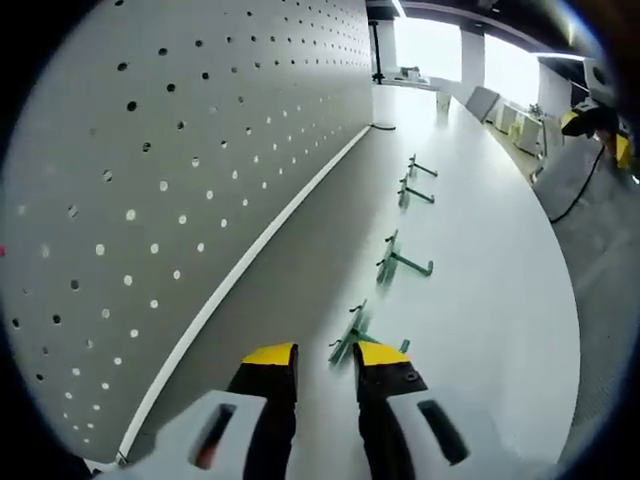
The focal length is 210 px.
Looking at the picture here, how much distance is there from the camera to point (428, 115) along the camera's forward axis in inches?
20.71

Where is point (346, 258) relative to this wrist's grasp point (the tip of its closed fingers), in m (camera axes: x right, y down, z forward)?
(0.021, -0.039, 0.048)

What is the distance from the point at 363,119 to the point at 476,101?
85.4 cm

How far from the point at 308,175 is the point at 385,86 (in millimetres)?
1584

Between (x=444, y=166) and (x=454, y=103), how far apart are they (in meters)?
1.037

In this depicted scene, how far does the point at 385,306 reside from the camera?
13.9 cm

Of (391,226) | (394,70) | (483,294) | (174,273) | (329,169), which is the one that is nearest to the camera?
(174,273)

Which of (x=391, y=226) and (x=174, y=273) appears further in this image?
(x=391, y=226)

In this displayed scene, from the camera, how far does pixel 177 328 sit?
11.7cm

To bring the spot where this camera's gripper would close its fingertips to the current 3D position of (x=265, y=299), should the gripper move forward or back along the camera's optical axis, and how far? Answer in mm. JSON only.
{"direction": "forward", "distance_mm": 28}

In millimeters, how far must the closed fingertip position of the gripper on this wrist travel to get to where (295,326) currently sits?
21

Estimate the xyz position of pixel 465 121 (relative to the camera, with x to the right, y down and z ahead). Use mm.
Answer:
(485, -419, 510)

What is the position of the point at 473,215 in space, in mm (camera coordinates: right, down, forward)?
(169, -32, 193)

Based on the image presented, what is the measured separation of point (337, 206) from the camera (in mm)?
221

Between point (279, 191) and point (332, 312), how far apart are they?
122mm

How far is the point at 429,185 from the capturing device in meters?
0.237

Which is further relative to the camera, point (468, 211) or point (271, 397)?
point (468, 211)

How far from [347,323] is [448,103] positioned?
2.912ft

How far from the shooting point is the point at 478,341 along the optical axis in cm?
10.7

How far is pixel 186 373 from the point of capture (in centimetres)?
10.9

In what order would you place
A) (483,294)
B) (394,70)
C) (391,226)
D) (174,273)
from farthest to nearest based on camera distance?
1. (394,70)
2. (391,226)
3. (483,294)
4. (174,273)

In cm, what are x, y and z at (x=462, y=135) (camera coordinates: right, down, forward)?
(34.8, -27.2, 39.4)

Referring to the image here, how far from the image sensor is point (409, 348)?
0.116 meters

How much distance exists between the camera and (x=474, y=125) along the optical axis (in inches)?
19.11

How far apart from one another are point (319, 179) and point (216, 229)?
0.159 metres

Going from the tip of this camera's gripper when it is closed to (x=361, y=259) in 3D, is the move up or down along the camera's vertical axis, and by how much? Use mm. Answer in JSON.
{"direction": "up", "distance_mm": 38}
